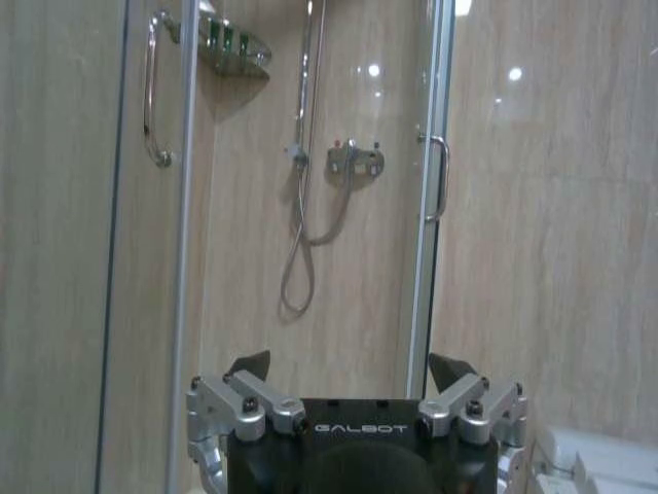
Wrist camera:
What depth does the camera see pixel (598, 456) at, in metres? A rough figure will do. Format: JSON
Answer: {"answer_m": 0.87}
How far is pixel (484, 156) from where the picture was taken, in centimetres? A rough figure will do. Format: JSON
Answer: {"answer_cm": 113}
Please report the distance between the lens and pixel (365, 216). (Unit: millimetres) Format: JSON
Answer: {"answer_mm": 1190}
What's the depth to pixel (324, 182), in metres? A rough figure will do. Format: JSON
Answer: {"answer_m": 1.22}
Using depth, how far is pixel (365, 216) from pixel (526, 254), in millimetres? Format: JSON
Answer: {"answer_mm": 540}
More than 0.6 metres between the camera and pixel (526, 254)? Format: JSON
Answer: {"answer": true}
